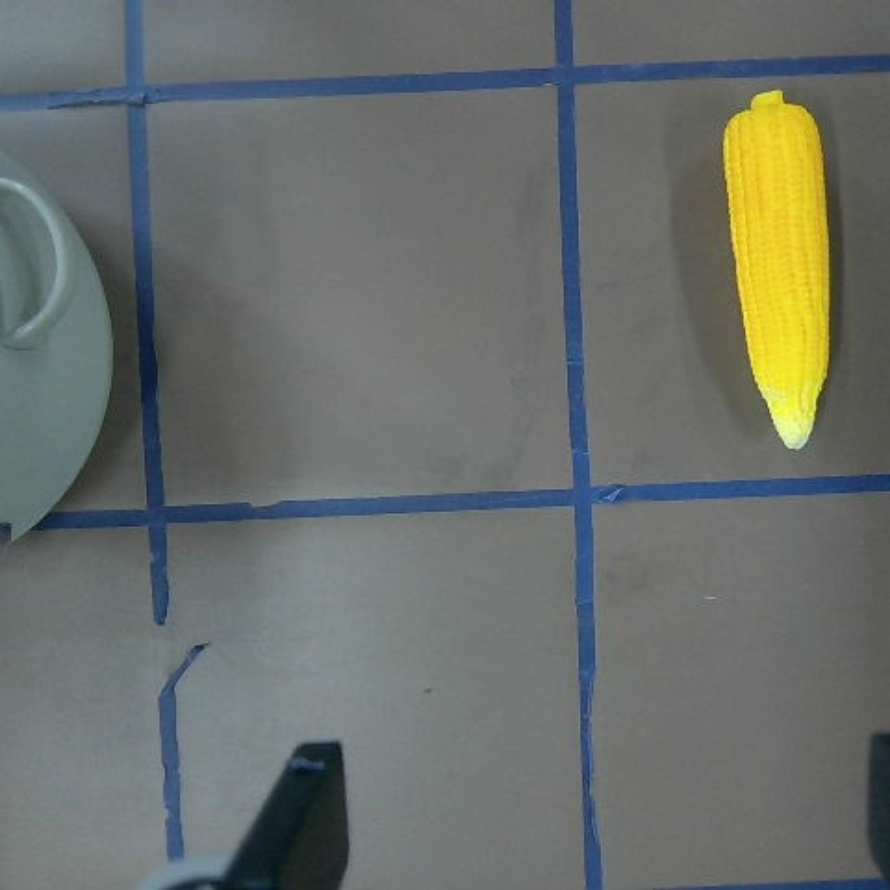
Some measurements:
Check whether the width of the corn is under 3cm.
no
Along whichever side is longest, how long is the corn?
18.7cm
